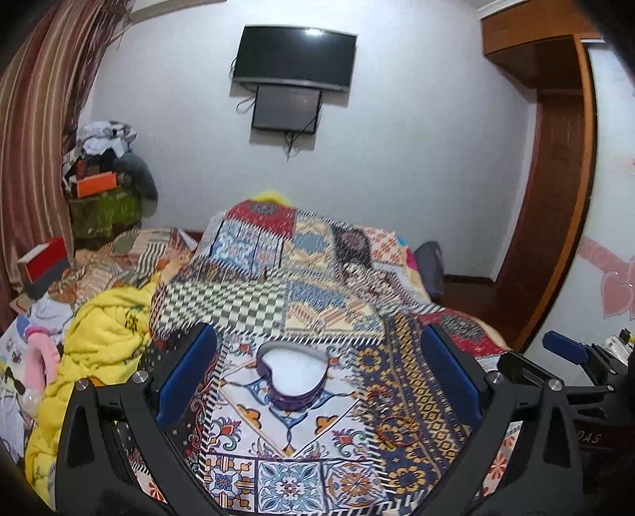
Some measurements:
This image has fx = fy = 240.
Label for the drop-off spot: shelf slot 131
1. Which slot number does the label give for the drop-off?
Slot 131
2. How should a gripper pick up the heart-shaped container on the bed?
Gently, by its side walls.
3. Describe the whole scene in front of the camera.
A bed with a colourful patchwork-patterned cover fills the middle of a bedroom, with a yellow cloth and other items piled on its left side. A dark TV hangs on the pale wall behind it, with a striped curtain on the left and a wooden-framed opening on the right. Black gripper arms with blue pads reach in from the bottom.
4. How far is point (400, 209) from where the picture was taken?
5.5 feet.
5. What distance separates point (127, 175) from the camera?
3.8 feet.
6. What's the camera depth reading for the purple heart-shaped box at (293, 378)?
0.9 feet.
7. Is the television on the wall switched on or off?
The television looks switched off, as its screen is dark.
8. Is point (385, 101) less than 8 feet from the camera?
Yes.
